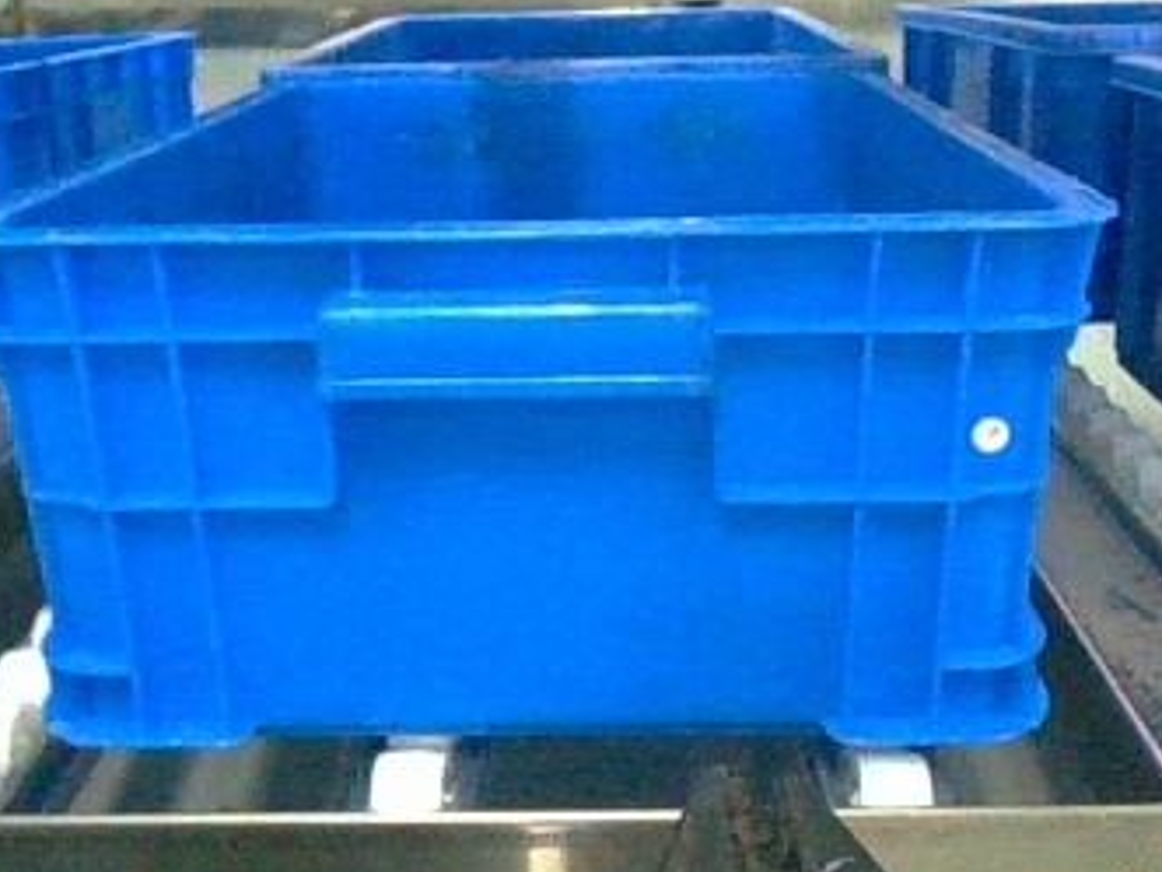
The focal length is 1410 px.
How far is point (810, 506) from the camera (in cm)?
39.7
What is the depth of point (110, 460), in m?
0.40
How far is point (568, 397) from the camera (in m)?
0.38
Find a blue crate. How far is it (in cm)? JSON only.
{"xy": [586, 393], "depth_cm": 36.6}
